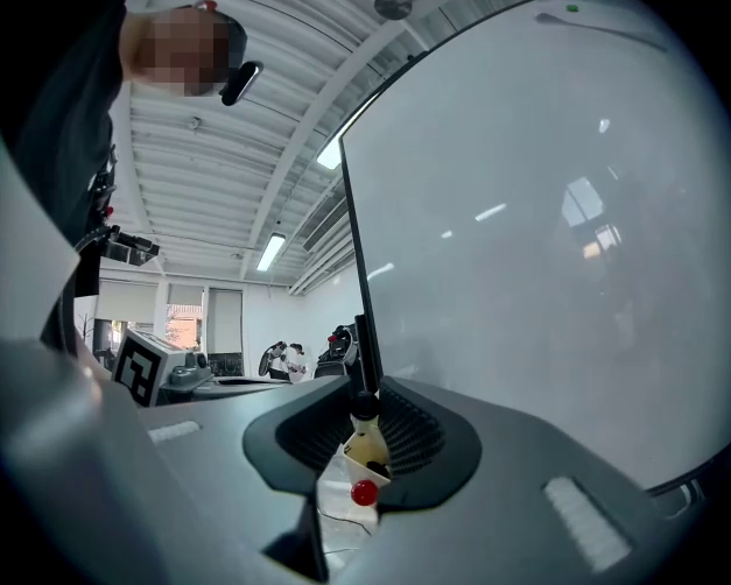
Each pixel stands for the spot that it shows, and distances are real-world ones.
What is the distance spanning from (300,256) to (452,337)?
3331 mm

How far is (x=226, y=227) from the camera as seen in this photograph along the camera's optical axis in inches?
80.16

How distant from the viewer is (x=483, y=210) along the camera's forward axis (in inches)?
6.98

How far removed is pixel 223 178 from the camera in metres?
1.350

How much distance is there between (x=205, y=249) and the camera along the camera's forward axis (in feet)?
7.640

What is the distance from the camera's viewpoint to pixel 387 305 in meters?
0.278

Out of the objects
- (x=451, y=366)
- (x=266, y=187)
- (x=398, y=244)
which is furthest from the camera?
(x=266, y=187)

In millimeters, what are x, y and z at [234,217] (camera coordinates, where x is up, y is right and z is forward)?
(988, -1719, 1916)

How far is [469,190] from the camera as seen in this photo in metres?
0.188

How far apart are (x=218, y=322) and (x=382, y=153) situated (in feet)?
14.387

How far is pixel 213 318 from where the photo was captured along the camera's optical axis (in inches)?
122.06

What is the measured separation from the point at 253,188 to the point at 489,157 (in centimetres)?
222.8

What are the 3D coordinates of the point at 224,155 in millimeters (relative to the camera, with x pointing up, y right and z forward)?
(1269, -1310, 1126)

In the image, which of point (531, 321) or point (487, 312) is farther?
point (487, 312)

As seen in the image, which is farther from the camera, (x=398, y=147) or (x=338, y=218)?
(x=338, y=218)

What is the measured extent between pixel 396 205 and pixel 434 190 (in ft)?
0.225

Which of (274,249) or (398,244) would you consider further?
(274,249)

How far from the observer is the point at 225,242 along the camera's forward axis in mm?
2318

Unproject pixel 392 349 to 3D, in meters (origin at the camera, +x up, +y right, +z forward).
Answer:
(-0.088, 0.042, 0.265)

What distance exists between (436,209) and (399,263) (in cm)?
9.7

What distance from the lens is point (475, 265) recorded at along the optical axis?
0.186 metres

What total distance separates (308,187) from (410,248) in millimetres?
1979

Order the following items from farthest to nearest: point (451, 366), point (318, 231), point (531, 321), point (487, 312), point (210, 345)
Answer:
1. point (210, 345)
2. point (318, 231)
3. point (451, 366)
4. point (487, 312)
5. point (531, 321)
